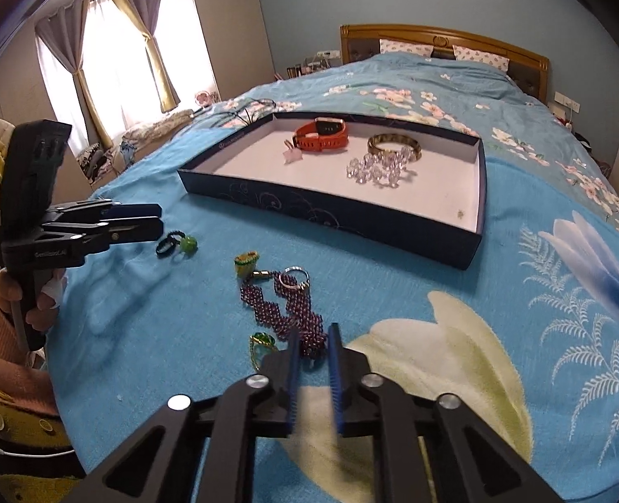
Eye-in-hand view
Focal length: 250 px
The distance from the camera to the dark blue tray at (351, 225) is 6.8 in.
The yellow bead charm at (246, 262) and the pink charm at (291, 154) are 6.5 in apart.
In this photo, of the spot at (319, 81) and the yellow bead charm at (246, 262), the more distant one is the spot at (319, 81).
